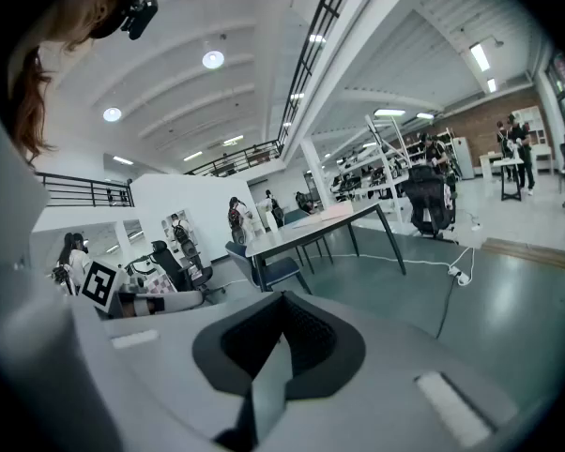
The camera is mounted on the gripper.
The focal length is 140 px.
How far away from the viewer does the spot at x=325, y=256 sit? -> 2.11m
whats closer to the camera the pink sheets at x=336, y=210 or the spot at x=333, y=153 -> The pink sheets at x=336, y=210
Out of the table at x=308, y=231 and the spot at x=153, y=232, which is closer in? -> The table at x=308, y=231
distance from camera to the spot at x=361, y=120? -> 3.47m
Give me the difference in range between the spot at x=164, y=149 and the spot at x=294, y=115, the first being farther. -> 2.08m
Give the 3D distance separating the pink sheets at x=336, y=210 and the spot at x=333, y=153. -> 2.19m
